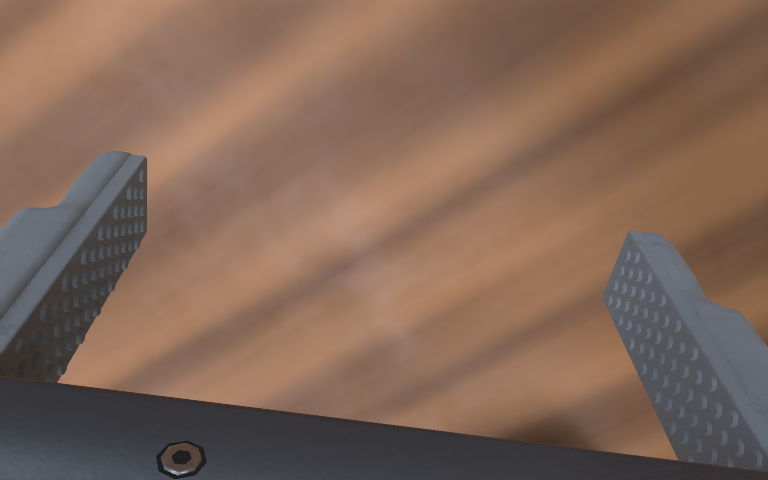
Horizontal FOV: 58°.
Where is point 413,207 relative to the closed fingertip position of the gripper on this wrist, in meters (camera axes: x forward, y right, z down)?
(0.076, 0.009, -0.009)

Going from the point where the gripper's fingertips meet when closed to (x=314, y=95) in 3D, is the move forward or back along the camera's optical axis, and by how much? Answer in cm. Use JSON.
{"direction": "forward", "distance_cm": 5.6}

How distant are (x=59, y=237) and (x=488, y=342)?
0.599 ft

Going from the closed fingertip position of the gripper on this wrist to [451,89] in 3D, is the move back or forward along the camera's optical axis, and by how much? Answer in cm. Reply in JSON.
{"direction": "forward", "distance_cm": 5.5}

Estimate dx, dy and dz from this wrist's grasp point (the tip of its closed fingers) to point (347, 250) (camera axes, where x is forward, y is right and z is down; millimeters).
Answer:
(85, -14, 6)

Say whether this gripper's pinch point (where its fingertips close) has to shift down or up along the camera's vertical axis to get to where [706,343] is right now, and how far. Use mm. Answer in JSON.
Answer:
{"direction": "down", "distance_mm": 21}

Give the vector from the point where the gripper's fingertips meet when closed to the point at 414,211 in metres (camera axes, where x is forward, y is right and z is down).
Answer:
(0.077, 0.010, -0.008)

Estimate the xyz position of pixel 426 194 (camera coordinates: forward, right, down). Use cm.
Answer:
(23.8, 1.4, -1.5)

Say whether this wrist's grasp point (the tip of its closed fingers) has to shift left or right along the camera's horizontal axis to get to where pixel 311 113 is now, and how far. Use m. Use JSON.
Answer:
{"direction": "left", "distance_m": 0.024}

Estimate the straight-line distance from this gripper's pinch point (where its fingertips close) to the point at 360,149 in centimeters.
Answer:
7.1

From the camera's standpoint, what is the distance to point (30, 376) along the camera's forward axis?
10.7 centimetres

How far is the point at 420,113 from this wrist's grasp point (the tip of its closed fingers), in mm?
71

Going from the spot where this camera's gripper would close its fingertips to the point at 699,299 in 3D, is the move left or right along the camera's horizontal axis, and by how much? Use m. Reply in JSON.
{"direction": "right", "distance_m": 0.062}

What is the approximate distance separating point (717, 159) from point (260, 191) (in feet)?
0.502

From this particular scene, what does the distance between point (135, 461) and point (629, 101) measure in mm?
196

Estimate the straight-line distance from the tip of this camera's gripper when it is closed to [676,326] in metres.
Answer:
0.066

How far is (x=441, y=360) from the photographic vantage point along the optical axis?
275mm

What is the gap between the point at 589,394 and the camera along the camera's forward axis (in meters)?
0.284

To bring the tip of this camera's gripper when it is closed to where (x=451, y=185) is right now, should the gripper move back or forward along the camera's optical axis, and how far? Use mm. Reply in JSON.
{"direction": "forward", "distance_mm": 72}

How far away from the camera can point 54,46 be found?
0.698ft
